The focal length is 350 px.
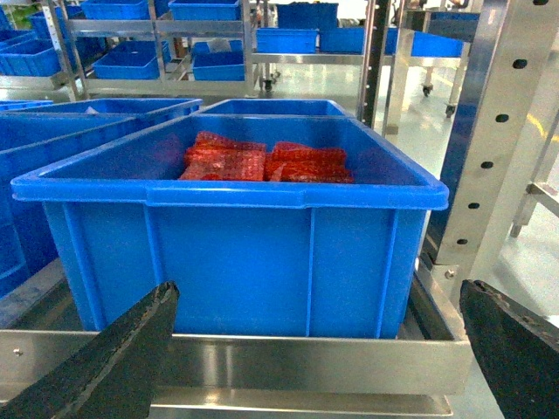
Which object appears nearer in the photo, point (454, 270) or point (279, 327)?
point (279, 327)

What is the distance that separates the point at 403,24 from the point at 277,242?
836 mm

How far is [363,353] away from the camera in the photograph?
326 millimetres

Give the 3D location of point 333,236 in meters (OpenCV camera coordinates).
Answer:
(0.038, 0.017, 0.290)

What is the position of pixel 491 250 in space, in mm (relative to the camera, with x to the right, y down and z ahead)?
(267, 45, 458)

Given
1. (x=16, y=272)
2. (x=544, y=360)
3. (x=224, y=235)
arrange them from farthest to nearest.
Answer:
(x=16, y=272) > (x=224, y=235) > (x=544, y=360)

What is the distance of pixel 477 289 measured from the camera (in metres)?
0.094

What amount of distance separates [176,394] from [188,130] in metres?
0.483

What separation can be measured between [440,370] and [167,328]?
1.053 ft

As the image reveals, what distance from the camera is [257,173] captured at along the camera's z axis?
0.585 m

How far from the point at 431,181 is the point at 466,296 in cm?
22.0

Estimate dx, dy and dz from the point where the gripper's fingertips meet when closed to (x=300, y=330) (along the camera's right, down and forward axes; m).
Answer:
(0.004, 0.085, 0.230)

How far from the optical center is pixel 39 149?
1.434 ft

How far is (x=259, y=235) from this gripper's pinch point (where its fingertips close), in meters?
0.191

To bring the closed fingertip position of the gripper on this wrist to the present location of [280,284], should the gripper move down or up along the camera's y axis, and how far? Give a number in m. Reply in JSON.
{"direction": "down", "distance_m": 0.037}

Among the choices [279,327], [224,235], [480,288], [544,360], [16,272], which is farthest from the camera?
[16,272]

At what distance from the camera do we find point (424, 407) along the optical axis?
361 mm

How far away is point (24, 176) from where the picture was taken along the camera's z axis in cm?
28.9

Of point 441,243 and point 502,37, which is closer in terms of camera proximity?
point 502,37

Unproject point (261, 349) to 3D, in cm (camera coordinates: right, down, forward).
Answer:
(-2.3, 12.4, 32.7)

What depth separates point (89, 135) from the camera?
21.94 inches

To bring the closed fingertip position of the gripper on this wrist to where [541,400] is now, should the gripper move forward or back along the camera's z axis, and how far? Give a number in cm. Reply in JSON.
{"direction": "back", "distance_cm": 2.7}

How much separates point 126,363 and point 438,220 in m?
0.412

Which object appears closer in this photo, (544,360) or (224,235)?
(544,360)

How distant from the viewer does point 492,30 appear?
32.0 centimetres

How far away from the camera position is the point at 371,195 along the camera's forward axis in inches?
10.45

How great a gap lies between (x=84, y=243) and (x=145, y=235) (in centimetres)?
5.7
